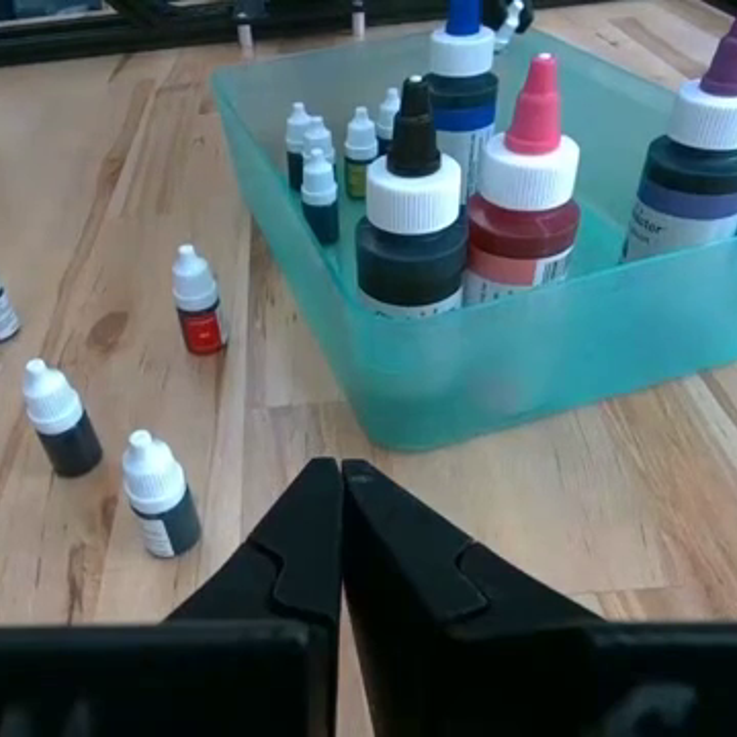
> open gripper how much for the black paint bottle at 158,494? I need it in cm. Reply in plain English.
The span of the black paint bottle at 158,494 from edge to edge is 1.7cm.
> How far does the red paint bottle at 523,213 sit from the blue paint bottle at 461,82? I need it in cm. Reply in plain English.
The 3D distance between the blue paint bottle at 461,82 and the red paint bottle at 523,213 comes to 12.1cm.
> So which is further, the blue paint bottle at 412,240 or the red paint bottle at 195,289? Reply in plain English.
From the camera's viewpoint, the farther of the blue paint bottle at 412,240 and the red paint bottle at 195,289 is the red paint bottle.
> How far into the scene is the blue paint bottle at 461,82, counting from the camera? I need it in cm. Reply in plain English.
The distance between the lens and the blue paint bottle at 461,82 is 28.8cm.
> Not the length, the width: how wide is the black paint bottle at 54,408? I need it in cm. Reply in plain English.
From the image, the width of the black paint bottle at 54,408 is estimated at 1.7cm.
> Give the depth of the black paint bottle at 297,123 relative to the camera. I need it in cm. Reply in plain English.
The z-distance from the camera to the black paint bottle at 297,123 is 34.4cm.
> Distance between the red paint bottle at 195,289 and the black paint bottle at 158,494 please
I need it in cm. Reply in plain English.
The estimated distance from the black paint bottle at 158,494 to the red paint bottle at 195,289 is 10.1cm.
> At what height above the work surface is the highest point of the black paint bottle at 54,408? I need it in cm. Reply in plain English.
The top of the black paint bottle at 54,408 is 4.6cm above the work surface.
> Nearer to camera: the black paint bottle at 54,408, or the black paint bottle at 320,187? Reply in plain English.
Looking at the black paint bottle at 54,408 and the black paint bottle at 320,187, the camera sits closer to the black paint bottle at 54,408.
